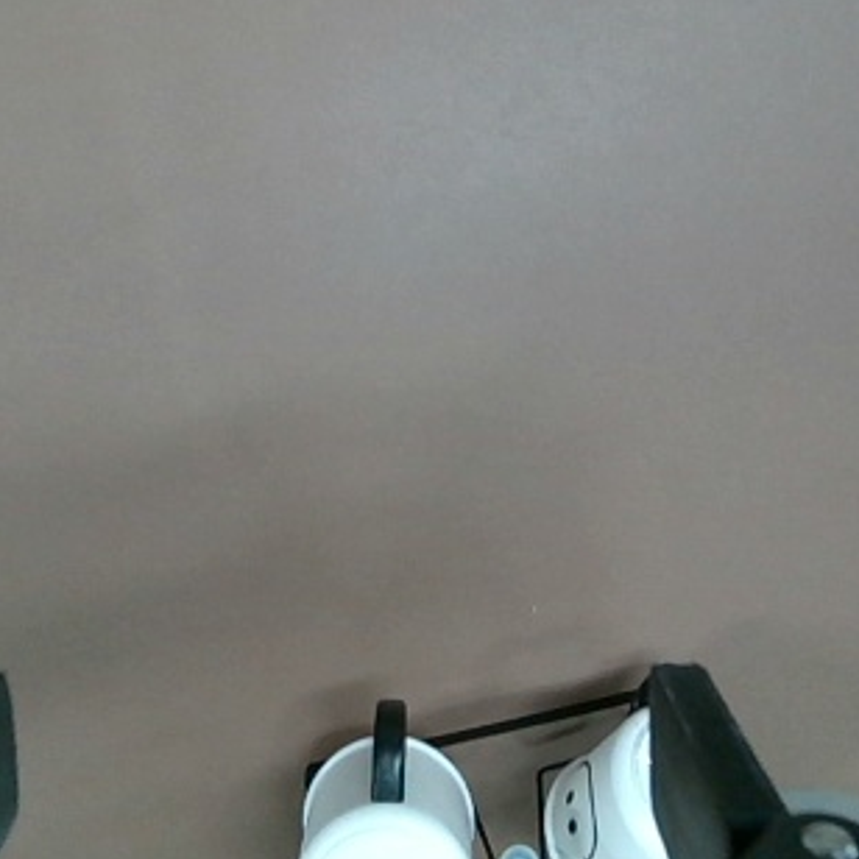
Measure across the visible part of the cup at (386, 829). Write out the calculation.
True span ≈ 8.4 cm
Opposite edges: (305, 829), (472, 829)
Apparent span = 472 − 305 = 167 px
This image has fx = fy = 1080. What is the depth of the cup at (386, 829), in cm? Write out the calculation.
Distance from the camera = focal length × true span / apparent span = 1080 × 8.4 / 167 = 54.3 cm
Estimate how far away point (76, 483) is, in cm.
64.0
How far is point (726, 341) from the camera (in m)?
0.643
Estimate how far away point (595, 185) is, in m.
0.635
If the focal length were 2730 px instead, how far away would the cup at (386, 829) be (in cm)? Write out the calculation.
Distance from the camera = focal length × true span / apparent span = 2730 × 8.4 / 167 = 137.3 cm
